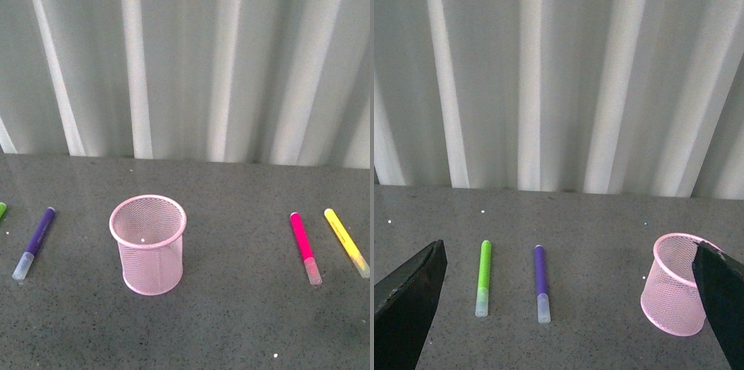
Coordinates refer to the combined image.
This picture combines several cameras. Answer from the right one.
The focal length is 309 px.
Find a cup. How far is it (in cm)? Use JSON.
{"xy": [671, 286], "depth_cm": 34.4}
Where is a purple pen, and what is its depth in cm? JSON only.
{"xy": [540, 283], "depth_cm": 43.7}
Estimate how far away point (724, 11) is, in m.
0.480
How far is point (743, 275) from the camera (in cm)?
8.0
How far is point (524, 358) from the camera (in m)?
0.354
